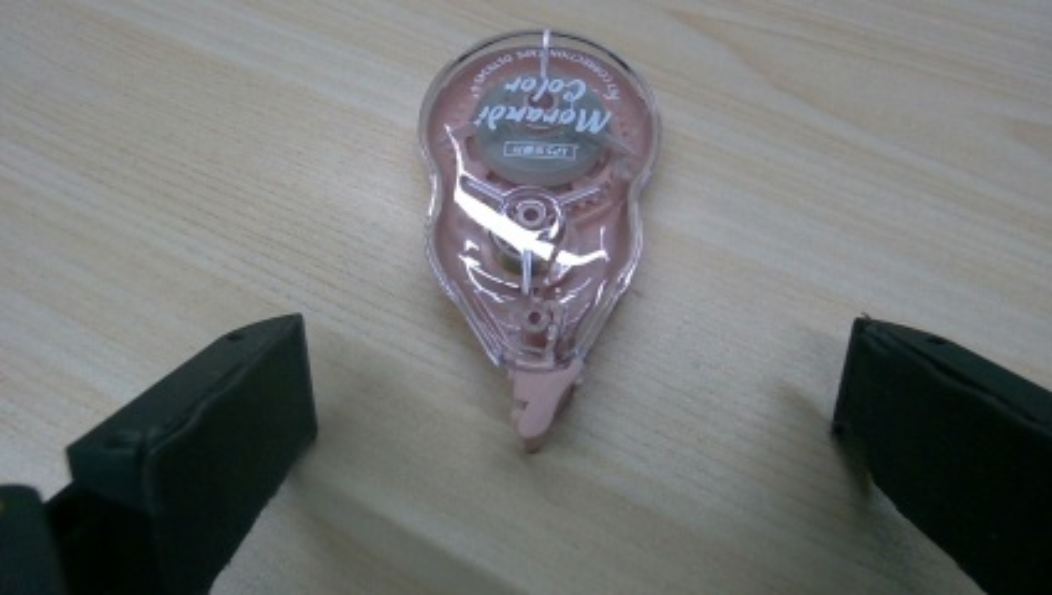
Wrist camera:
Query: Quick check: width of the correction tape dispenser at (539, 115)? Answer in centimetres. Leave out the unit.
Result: 4.2
